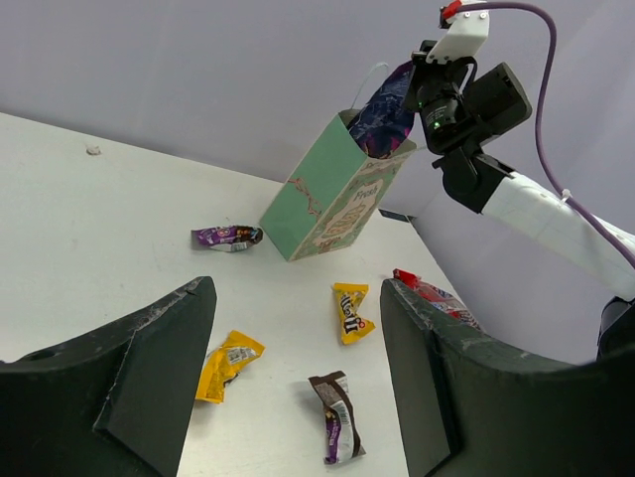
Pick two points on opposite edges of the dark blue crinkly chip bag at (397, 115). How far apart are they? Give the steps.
True span ≈ 7.8 cm
Edges: (373, 94), (411, 127)
Span in the image = √((411 - 373)² + (127 - 94)²) = 50 px
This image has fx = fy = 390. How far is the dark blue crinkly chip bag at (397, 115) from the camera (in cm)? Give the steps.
Distance from the camera = focal length × true span / span in the image = 390 × 7.8 / 50 = 60.8 cm
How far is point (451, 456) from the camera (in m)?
0.07
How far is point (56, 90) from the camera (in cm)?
67.0
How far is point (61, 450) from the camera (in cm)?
6.4
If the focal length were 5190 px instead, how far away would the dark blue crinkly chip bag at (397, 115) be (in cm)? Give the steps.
Distance from the camera = focal length × true span / span in the image = 5190 × 7.8 / 50 = 809.6 cm
